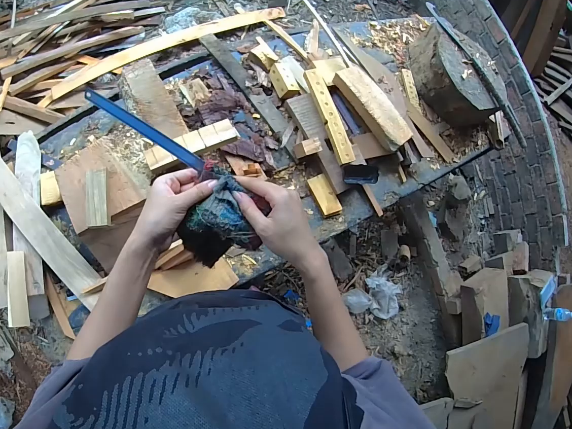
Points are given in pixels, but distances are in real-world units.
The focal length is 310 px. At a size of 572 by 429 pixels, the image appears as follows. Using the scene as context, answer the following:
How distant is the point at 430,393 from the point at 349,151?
1.752 metres

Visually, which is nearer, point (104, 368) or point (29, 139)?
point (104, 368)

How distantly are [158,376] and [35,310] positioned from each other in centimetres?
66.2

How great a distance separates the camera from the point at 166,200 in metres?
0.342

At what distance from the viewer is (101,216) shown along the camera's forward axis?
538mm

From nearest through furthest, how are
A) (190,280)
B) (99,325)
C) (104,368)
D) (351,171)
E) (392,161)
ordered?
(104,368) < (99,325) < (190,280) < (351,171) < (392,161)

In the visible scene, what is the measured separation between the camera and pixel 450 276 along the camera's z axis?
168.1 cm

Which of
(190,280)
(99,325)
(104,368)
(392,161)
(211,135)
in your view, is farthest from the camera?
(392,161)

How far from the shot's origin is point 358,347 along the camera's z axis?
39.7 cm

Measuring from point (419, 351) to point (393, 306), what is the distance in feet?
1.370

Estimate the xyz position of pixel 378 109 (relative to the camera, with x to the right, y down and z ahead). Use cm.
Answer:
(28.7, -31.1, 86.9)

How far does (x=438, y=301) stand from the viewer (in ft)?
5.416

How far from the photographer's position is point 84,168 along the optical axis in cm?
56.8

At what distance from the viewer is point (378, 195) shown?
947mm

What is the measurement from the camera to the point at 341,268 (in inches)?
60.32

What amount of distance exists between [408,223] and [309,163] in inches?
39.61

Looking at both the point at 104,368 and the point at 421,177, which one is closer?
the point at 104,368

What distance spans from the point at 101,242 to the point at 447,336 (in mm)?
1930

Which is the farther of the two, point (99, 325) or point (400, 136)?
point (400, 136)

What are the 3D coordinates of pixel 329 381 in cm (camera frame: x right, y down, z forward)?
(4.3, 13.5, 23.2)

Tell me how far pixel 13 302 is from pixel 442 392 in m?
2.333

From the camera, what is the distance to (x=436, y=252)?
1.607 meters

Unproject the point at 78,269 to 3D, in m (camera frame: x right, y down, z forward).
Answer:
(-0.504, 0.126, 0.632)
